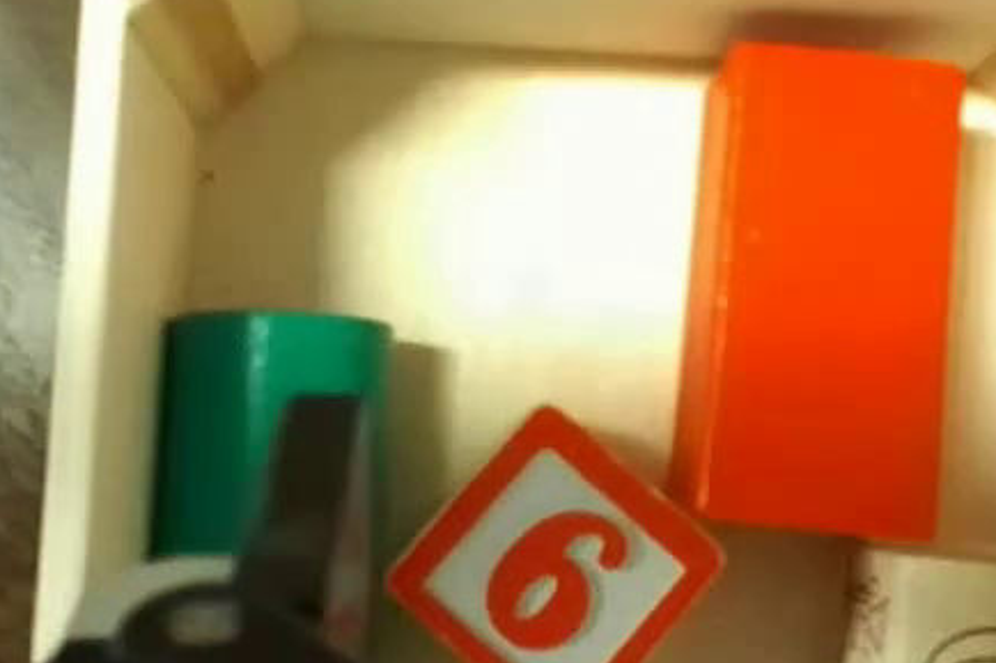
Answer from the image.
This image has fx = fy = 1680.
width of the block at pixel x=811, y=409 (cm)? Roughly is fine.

3 cm

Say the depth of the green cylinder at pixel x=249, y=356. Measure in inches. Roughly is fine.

8 in

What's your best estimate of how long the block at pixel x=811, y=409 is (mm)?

59 mm

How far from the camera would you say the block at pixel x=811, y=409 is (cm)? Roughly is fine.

21 cm

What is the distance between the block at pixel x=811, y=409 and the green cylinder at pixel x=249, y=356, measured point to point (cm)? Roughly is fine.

7 cm

